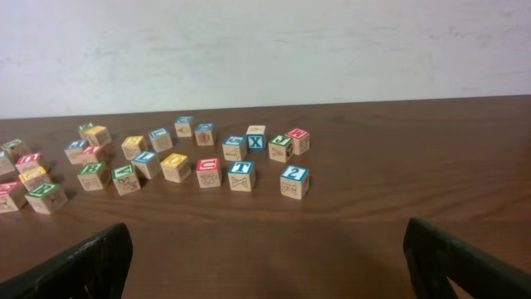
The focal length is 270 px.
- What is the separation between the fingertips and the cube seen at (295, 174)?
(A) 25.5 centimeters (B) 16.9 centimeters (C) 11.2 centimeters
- A
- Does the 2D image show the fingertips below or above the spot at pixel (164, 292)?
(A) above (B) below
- A
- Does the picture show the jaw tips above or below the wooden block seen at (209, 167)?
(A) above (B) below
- B
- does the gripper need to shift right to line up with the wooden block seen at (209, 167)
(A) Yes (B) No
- B
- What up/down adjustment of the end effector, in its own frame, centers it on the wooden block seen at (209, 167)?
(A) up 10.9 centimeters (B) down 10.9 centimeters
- B
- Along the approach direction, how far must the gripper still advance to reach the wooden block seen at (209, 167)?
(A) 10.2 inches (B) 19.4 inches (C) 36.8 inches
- A
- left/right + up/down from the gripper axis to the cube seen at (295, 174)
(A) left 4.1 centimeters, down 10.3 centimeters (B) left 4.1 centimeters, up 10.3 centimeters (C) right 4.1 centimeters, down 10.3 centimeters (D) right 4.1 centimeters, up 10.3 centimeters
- C
